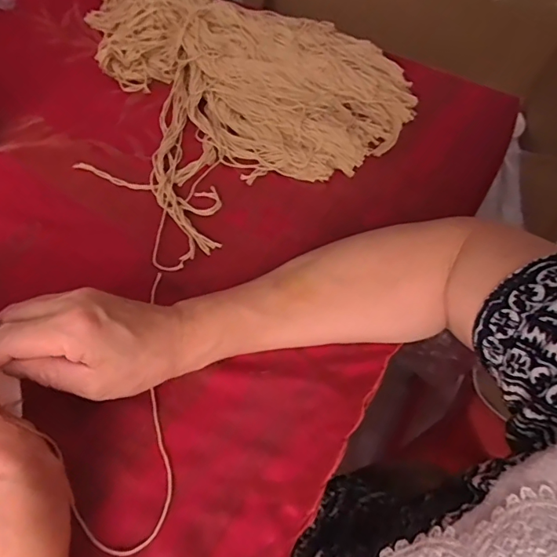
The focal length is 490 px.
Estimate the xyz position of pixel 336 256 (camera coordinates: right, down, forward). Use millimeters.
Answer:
(42, -16, 350)

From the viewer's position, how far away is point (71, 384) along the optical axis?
30.0cm

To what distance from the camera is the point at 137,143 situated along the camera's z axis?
48.8 centimetres

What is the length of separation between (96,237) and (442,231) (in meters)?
0.29

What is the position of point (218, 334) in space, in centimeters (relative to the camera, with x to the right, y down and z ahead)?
(-4.1, 3.7, 32.6)

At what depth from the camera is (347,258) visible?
348 mm

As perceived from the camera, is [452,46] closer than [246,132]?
No

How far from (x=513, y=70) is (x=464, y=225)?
1070 mm

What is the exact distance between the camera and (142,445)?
32.6 cm

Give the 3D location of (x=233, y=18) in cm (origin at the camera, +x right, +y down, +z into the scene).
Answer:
(-5.0, -28.6, 51.8)

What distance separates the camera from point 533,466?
0.821ft

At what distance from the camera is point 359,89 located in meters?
0.51

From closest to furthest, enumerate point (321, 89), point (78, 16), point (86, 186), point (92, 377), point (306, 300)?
point (92, 377)
point (306, 300)
point (86, 186)
point (321, 89)
point (78, 16)

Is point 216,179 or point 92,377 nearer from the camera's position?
point 92,377

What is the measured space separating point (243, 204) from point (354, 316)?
0.548 feet

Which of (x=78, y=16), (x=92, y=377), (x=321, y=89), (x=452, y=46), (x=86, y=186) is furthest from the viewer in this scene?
(x=452, y=46)

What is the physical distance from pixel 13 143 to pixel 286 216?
0.29 metres

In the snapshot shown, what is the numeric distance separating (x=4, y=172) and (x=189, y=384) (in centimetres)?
28.2

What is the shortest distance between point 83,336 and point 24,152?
11.06 inches

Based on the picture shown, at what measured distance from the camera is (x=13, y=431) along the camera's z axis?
0.26 m

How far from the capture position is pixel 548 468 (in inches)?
9.47

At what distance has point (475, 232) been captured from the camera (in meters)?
0.34

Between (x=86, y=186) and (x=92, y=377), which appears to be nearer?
(x=92, y=377)
